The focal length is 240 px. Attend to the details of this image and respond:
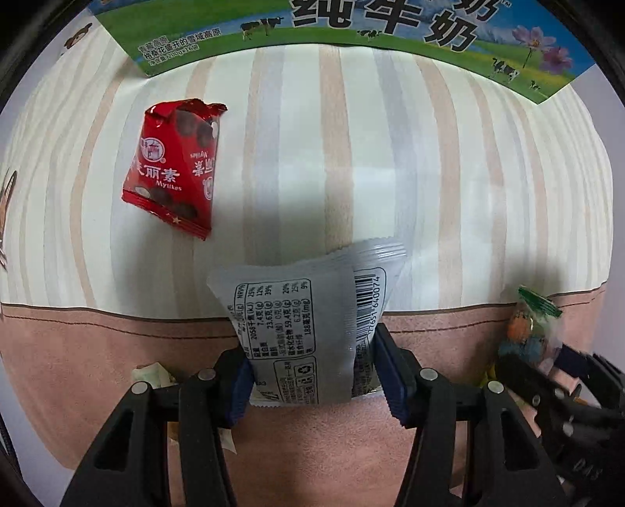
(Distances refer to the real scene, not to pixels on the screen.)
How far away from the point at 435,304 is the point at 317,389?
80 millimetres

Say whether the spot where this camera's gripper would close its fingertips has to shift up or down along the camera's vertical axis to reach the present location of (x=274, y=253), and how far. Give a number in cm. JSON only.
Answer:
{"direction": "up", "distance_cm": 3.9}

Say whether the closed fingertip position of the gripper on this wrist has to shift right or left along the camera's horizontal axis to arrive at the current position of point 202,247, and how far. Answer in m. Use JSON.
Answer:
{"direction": "left", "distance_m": 0.057}

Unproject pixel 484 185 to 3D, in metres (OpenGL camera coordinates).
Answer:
(0.108, 0.050, -0.119)

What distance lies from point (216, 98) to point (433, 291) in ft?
0.55

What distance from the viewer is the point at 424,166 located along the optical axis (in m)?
0.11

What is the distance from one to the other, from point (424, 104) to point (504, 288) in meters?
0.13

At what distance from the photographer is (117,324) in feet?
0.36

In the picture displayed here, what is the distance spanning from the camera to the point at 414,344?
0.407 ft

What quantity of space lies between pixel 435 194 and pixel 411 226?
0.98 inches

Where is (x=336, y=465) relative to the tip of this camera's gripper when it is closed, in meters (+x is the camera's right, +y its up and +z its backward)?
(0.016, -0.119, -0.002)

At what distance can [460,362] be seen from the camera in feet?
0.42

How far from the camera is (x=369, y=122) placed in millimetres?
111

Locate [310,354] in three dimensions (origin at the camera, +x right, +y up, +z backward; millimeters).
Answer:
(-2, -36, -88)

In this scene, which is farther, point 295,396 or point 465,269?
point 465,269

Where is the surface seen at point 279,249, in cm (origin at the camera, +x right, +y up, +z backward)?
(-1.8, 0.6, -11.5)

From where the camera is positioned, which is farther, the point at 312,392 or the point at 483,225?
the point at 483,225

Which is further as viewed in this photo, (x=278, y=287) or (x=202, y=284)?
(x=202, y=284)

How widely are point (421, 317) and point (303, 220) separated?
0.08 m

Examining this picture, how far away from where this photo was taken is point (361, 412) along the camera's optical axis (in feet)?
0.42

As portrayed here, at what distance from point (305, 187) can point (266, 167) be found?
0.073 feet

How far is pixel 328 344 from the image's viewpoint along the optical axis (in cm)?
8.8

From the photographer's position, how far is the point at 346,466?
0.13 m

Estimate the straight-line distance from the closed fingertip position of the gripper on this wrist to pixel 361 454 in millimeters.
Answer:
112

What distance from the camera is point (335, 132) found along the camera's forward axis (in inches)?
4.34
